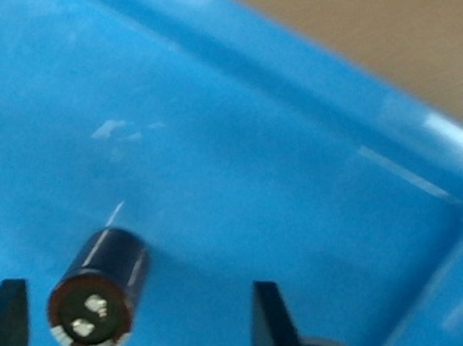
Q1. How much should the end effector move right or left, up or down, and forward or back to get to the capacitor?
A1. Left: 1.5 cm, up: 0.4 cm, forward: 0.6 cm

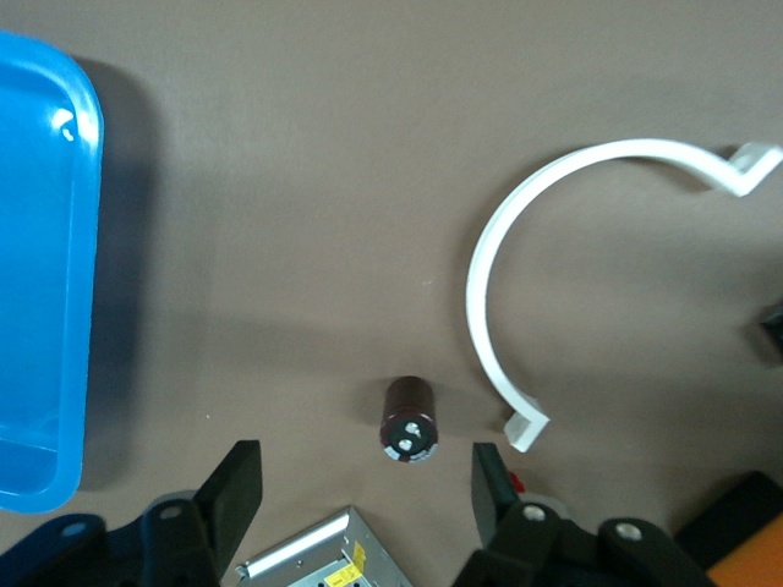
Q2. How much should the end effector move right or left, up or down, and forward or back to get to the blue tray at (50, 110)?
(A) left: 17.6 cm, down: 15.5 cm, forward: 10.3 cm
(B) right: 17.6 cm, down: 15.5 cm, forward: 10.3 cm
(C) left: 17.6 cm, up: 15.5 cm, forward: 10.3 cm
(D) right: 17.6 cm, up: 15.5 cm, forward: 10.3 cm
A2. (C) left: 17.6 cm, up: 15.5 cm, forward: 10.3 cm

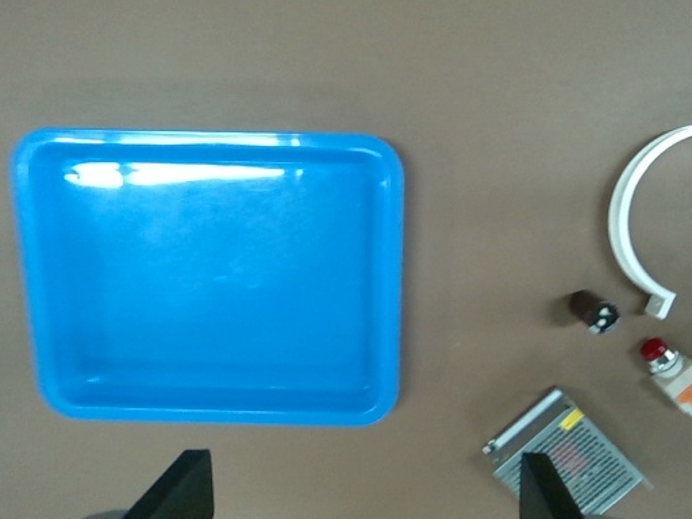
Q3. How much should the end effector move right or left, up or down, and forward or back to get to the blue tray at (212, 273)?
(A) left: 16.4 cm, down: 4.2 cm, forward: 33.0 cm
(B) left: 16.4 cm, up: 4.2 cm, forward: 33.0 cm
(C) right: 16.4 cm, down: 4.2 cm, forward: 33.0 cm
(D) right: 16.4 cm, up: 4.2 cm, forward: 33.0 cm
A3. (B) left: 16.4 cm, up: 4.2 cm, forward: 33.0 cm

